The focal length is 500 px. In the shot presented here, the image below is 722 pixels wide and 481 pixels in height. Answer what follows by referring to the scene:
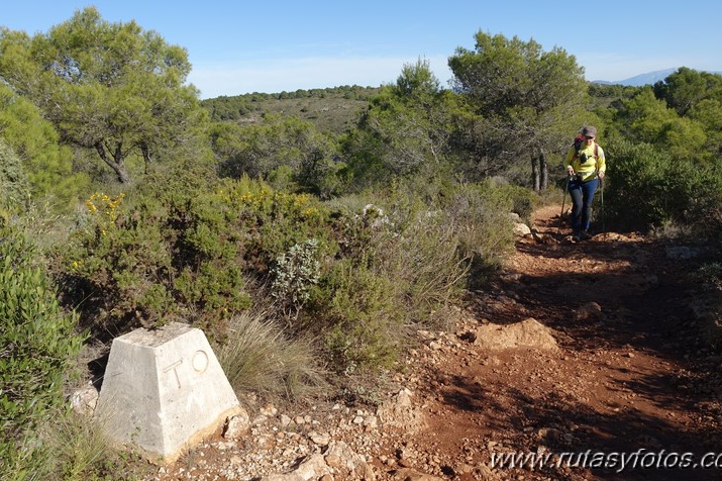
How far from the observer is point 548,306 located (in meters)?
6.24

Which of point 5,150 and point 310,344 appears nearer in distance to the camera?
point 310,344

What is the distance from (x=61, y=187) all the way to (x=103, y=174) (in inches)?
259

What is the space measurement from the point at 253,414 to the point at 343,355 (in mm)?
850

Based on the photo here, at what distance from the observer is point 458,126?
1925cm

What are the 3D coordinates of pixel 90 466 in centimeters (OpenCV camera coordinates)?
(-153, 128, 287)

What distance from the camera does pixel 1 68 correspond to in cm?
1694

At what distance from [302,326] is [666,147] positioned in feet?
74.1

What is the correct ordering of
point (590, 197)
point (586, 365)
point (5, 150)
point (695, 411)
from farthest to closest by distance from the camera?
point (5, 150) > point (590, 197) > point (586, 365) > point (695, 411)

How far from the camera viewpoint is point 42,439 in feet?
9.28

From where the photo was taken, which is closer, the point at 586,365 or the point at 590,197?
the point at 586,365

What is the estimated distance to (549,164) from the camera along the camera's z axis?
26.6 m

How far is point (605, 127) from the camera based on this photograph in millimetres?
26345

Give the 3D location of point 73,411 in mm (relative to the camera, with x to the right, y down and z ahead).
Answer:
(-1789, 1066, 3163)

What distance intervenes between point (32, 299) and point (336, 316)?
7.24 ft

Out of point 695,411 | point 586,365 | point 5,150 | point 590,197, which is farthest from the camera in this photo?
point 5,150

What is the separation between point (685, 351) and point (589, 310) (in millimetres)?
1196

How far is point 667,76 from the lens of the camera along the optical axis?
3330 centimetres

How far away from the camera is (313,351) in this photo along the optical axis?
167 inches

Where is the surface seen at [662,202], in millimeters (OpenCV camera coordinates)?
(6058, -759, 9892)

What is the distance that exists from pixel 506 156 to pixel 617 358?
53.0 ft

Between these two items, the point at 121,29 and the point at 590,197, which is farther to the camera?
the point at 121,29

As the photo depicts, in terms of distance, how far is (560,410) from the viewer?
12.6ft
